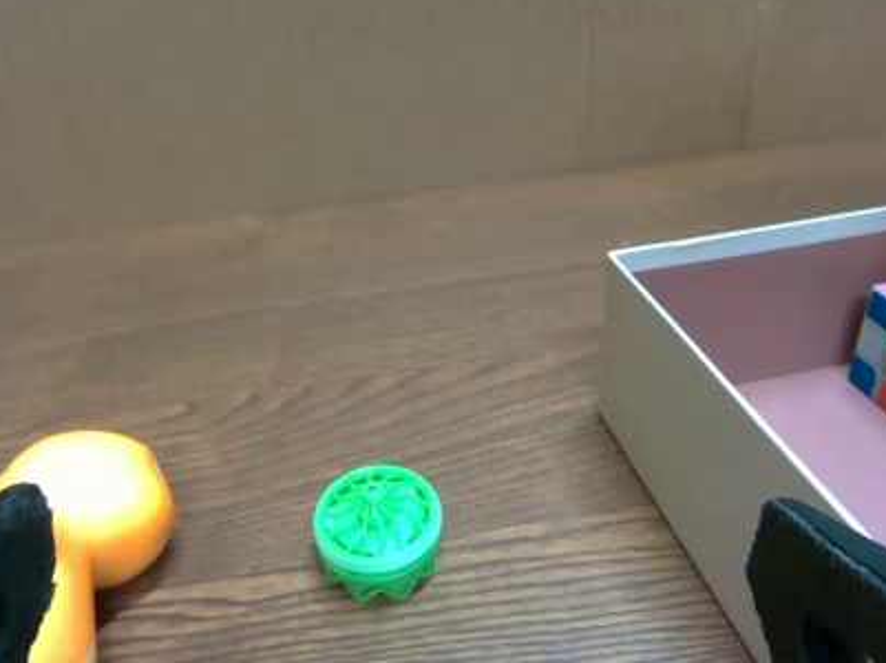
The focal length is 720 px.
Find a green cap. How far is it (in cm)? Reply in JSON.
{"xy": [376, 509], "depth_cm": 28.5}
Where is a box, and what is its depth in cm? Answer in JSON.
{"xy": [745, 427], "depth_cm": 22.0}
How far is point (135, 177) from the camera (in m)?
0.571
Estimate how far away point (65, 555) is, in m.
0.248
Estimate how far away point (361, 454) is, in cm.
34.7
